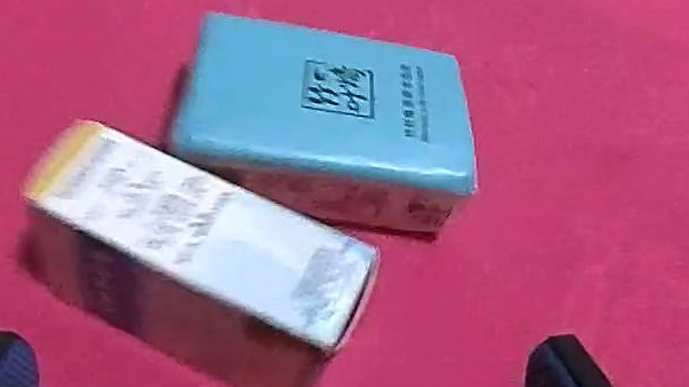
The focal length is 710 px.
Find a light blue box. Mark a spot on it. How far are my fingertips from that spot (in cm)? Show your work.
Where the fingertips would meet: pixel (284, 337), depth ≈ 12.9 cm
Light blue box: pixel (344, 128), depth ≈ 16.7 cm
Forward = object depth - fingertip depth = 16.7 - 12.9 = 3.8 cm
Right of the fingertips ≈ 1.4 cm
Down from the fingertips ≈ -4.0 cm
Straight-line distance = √(forward² + right² + down²) = √(3.8² + 1.4² + (-4.0)²) = 5.7 cm
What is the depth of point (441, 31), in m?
0.248
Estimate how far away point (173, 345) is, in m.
0.146
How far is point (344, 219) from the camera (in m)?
0.174
